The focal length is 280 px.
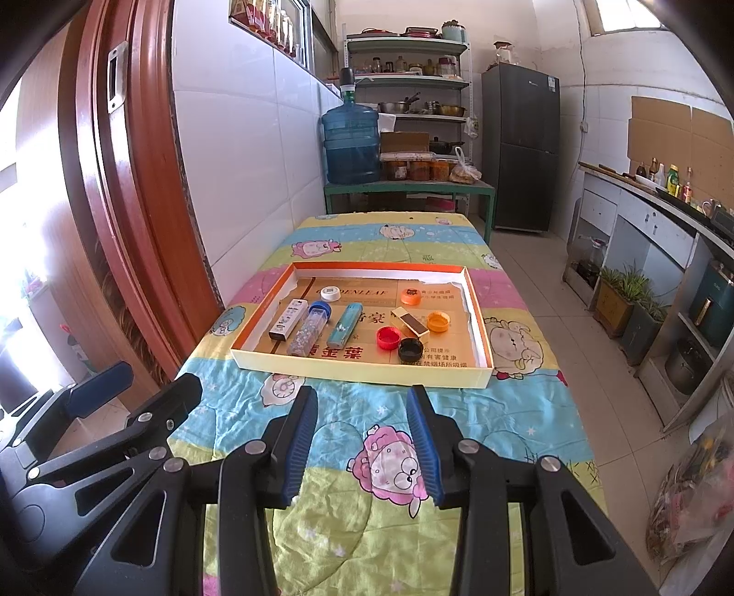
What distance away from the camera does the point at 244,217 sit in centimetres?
50.4

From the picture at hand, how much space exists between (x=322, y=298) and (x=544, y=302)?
135.0 centimetres

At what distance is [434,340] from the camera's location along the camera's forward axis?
0.350 m

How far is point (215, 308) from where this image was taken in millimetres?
422

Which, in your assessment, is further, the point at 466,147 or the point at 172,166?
the point at 466,147

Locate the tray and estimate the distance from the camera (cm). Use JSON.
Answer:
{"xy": [358, 364], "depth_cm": 28.4}

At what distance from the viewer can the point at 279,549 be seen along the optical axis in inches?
6.42

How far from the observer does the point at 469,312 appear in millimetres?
385

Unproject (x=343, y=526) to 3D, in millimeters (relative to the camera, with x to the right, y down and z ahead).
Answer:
(-17, 166, 182)

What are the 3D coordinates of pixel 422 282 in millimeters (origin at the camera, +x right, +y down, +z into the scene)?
(97, -63, 464)

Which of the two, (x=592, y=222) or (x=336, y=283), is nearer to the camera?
(x=336, y=283)

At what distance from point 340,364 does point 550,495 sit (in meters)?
0.250

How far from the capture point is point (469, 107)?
5.559 feet

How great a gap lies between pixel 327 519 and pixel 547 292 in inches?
64.35

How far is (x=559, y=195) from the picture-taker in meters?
1.881

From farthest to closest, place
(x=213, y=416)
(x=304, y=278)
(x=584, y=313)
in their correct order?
(x=584, y=313), (x=304, y=278), (x=213, y=416)

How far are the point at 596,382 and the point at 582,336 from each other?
29.9cm

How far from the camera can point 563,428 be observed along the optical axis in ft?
0.746
